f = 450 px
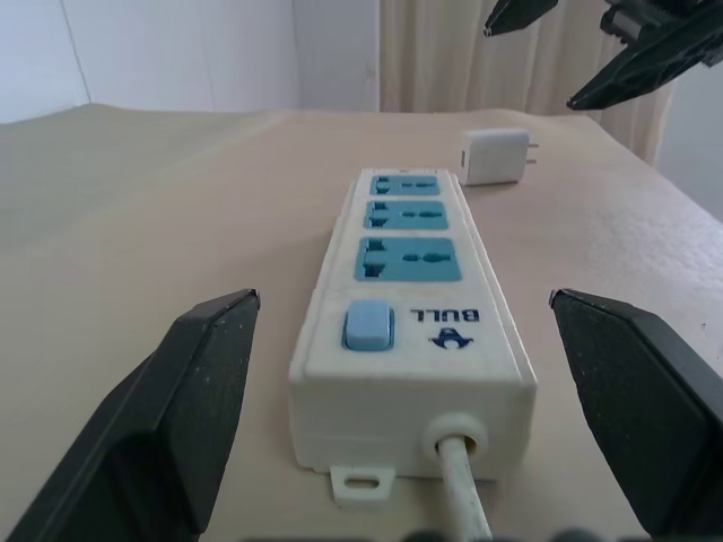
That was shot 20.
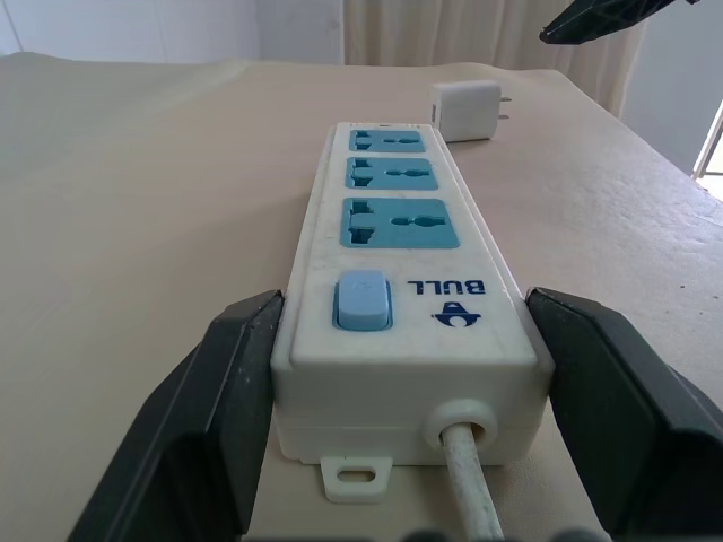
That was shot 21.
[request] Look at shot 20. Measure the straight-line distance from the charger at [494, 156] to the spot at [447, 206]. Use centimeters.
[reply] 14.4
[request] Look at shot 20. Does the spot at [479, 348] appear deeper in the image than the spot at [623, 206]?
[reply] no
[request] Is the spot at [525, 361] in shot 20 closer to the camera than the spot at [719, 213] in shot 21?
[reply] yes
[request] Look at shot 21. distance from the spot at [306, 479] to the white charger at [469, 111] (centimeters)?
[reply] 27.0
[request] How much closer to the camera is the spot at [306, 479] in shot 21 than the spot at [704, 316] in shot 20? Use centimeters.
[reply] 7.2
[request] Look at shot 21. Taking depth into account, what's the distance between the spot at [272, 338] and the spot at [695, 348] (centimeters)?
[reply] 13.0
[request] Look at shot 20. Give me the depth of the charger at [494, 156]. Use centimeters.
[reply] 31.7
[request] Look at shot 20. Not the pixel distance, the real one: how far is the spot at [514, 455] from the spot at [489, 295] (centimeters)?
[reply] 4.4
